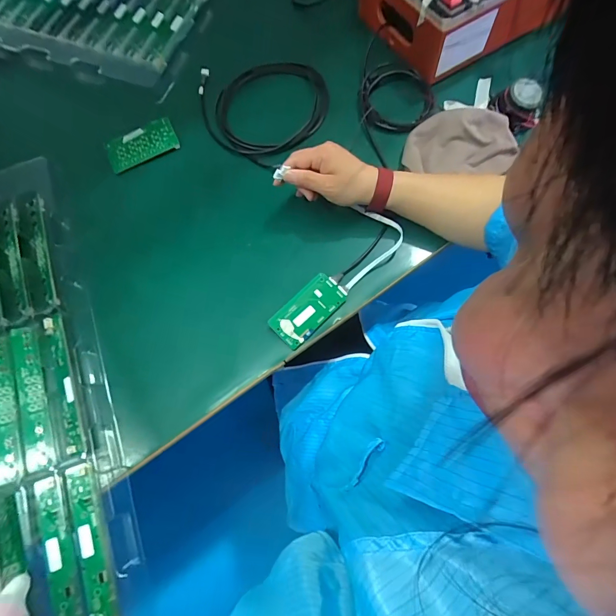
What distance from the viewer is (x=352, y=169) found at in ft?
1.423

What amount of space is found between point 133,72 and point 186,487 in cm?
63.0

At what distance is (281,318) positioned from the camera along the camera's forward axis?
441 mm

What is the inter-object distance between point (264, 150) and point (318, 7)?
31.6 centimetres

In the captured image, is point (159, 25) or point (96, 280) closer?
point (96, 280)

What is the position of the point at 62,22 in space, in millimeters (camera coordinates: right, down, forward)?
(-412, -480, 597)

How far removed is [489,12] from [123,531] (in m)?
0.801

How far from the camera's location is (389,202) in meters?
0.450

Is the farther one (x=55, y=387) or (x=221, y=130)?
(x=221, y=130)

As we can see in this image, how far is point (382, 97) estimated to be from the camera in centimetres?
53.8

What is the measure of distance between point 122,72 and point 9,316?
1.331 ft

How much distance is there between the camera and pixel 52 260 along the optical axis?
1.545 feet

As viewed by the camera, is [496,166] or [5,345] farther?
[496,166]

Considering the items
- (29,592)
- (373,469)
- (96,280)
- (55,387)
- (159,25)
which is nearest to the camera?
(373,469)

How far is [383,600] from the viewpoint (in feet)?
0.537

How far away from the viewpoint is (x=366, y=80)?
0.549m

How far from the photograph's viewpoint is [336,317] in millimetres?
456

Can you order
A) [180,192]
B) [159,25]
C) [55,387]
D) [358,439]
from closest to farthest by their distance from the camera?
[358,439] → [55,387] → [180,192] → [159,25]

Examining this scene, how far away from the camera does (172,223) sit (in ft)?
1.699

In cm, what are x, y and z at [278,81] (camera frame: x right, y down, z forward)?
(-4.7, -36.5, 57.2)

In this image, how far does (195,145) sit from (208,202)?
92 millimetres

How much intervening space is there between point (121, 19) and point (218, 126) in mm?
276

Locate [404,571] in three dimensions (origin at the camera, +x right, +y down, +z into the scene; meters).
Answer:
(0.045, 0.123, 0.166)
